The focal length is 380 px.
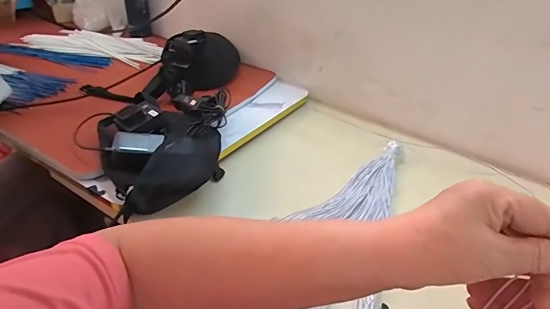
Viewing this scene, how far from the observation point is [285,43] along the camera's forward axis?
46.34 inches

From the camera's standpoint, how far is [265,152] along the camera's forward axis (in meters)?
0.803

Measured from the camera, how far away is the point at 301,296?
0.887 feet

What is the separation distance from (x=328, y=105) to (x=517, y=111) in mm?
437

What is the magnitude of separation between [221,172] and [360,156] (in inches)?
11.67

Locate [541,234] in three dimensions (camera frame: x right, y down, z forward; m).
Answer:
(0.161, 0.048, 0.229)

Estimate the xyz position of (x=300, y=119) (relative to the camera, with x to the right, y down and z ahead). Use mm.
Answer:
(61, -84, 923)

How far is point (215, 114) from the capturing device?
77.0 centimetres

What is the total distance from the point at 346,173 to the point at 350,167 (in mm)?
21

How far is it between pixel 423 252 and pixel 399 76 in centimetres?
75.8

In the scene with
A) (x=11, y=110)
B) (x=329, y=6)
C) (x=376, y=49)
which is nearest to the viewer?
(x=11, y=110)

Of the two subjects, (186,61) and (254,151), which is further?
(186,61)

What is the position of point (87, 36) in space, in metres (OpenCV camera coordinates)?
(-0.561, -0.351, 1.147)

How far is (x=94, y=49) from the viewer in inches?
44.69

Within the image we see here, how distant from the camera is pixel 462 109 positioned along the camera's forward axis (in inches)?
33.11

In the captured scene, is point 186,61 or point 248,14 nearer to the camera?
point 186,61

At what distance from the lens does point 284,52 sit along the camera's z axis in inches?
47.39

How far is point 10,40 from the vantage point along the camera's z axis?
1156 millimetres

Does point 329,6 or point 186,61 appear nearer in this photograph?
point 186,61

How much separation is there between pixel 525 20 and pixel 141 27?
1.001 m

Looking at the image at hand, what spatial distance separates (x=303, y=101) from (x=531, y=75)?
492 mm

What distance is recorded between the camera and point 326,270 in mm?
246

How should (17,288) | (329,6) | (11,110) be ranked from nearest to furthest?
1. (17,288)
2. (11,110)
3. (329,6)
